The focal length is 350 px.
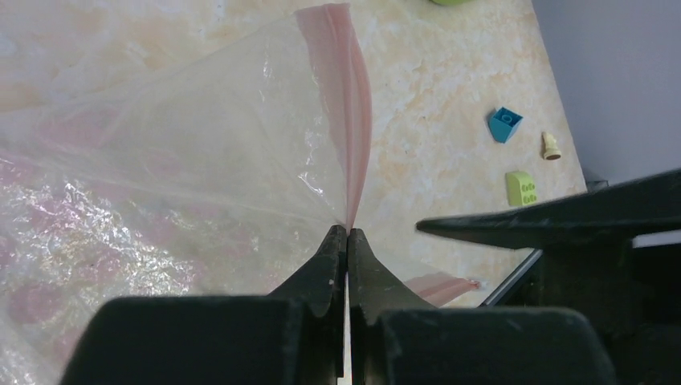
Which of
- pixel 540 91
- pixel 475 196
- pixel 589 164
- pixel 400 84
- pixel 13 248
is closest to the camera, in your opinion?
pixel 13 248

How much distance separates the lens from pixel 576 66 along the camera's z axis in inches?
22.72

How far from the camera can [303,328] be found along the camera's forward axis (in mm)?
37

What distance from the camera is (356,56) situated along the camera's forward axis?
14.28 inches

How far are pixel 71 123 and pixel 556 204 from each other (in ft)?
0.981

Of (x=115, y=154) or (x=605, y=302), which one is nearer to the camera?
(x=605, y=302)

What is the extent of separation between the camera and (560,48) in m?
0.580

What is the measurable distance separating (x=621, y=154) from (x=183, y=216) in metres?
0.693

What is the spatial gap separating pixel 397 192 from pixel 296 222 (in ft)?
0.397

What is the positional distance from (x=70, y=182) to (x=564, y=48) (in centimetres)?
69.2

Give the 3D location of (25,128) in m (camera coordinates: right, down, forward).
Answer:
(-0.210, -0.042, 0.225)

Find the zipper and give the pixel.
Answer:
(348, 105)

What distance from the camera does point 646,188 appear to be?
0.429 ft

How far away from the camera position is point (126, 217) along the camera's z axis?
254 mm

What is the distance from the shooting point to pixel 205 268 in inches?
11.11

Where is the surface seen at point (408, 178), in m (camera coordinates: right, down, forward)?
(0.070, -0.016, 0.392)

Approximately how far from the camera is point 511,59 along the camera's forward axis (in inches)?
20.05

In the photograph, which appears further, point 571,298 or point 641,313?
point 571,298
